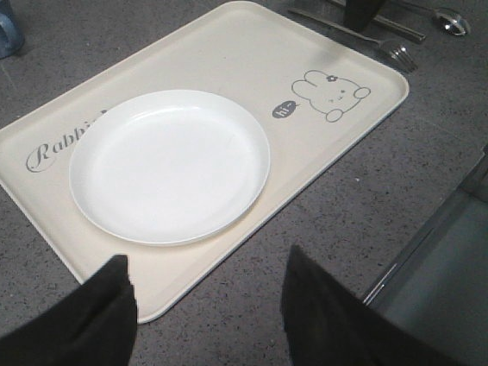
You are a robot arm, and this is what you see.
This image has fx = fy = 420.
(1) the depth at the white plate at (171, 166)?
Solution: 15.8 inches
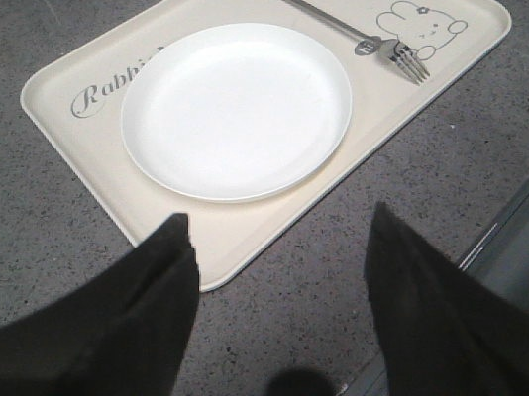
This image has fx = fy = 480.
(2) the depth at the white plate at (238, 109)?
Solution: 15.9 inches
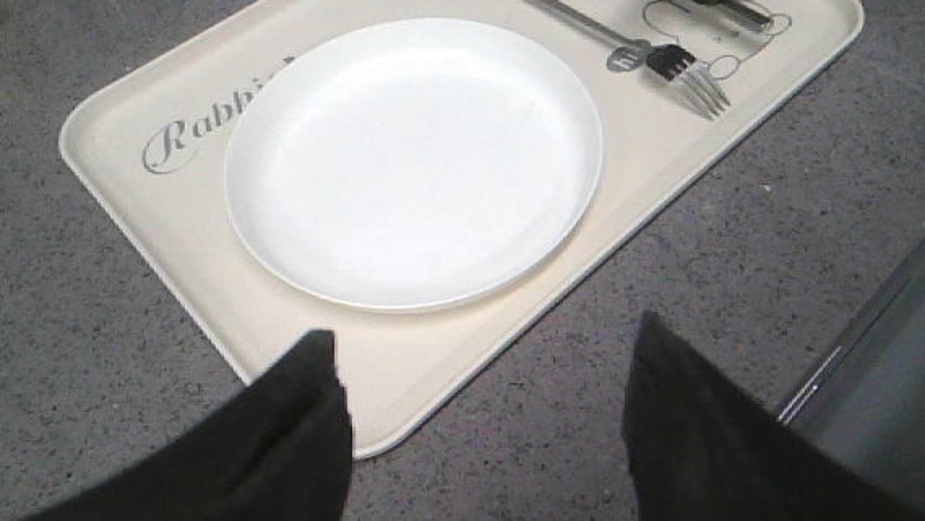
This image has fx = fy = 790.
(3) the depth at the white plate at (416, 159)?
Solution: 15.9 inches
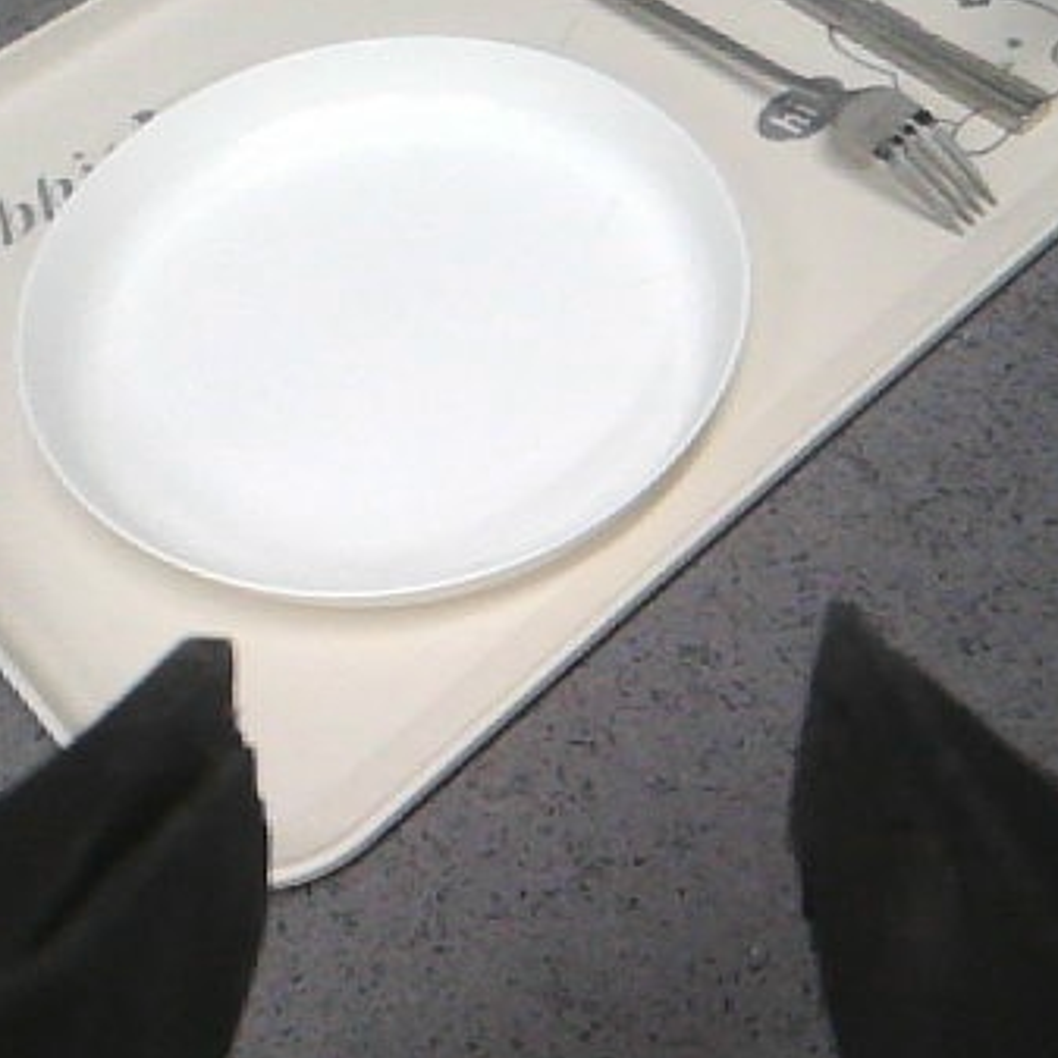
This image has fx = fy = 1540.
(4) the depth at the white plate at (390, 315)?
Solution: 15.8 inches
